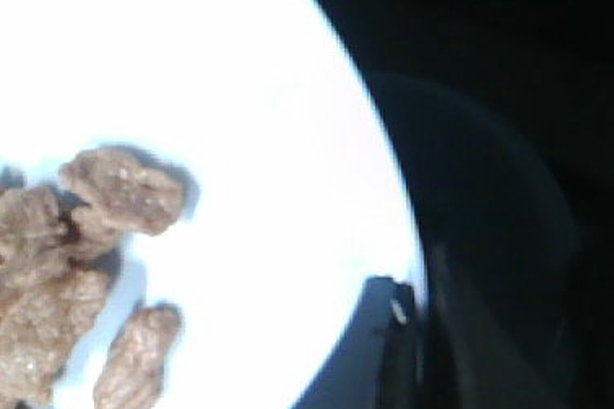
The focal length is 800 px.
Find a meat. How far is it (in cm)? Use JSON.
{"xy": [127, 390], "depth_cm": 14.9}
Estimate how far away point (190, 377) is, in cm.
14.9
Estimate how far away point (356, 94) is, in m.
0.114
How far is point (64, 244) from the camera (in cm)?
15.1
